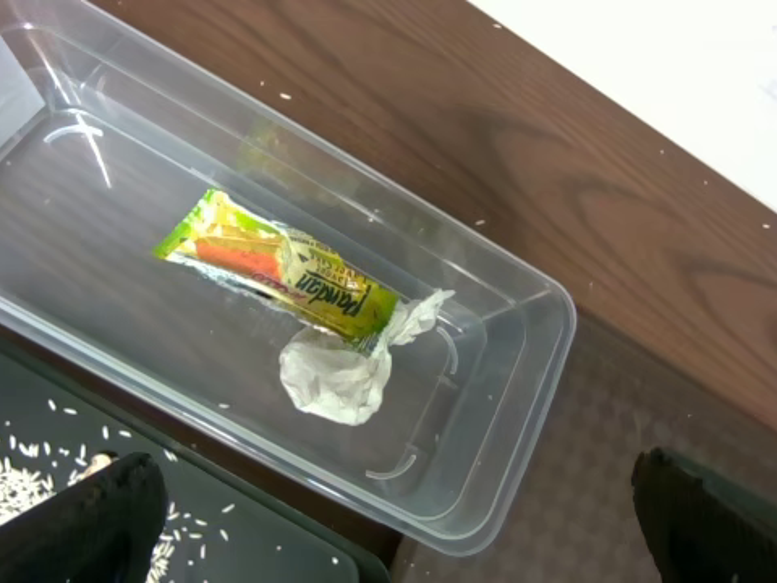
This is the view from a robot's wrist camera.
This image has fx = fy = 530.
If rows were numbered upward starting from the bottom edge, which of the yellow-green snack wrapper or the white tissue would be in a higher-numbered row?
The yellow-green snack wrapper
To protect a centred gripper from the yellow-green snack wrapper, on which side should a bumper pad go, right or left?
Left
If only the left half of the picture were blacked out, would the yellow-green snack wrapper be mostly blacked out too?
Yes
